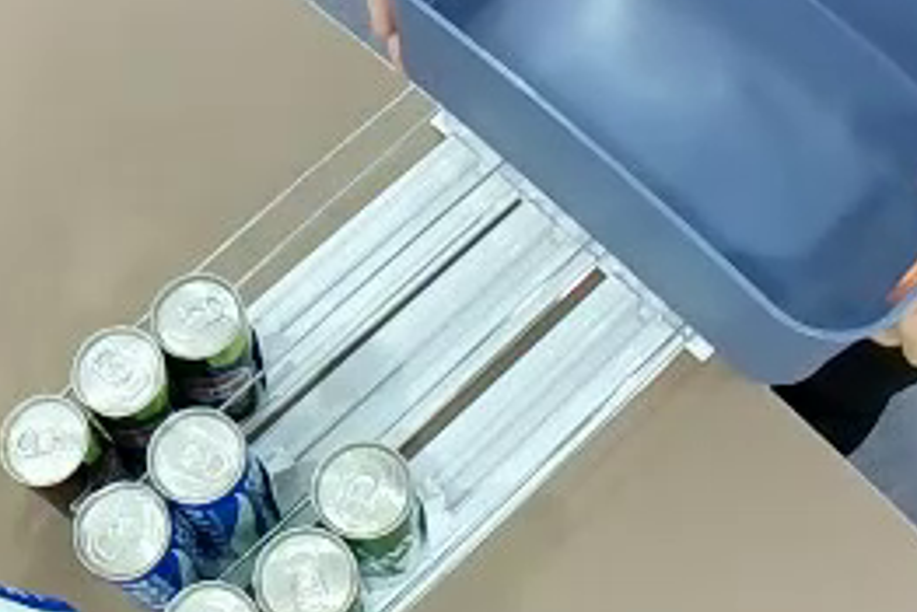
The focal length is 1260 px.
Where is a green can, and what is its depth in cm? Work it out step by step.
Pixel: (302, 575)
Edges: (258, 599), (359, 583)
Apparent span = sqrt((359 - 258)^2 + (599 - 583)^2) = 102 px
True span: about 5.0 cm
Distance from the camera = focal length * true span / apparent span = 1260 * 5.0 / 102 = 61.8 cm
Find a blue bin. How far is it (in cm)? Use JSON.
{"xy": [715, 50], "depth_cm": 61.8}
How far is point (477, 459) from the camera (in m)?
0.761
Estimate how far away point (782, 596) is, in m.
0.716
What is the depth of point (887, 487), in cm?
162.2
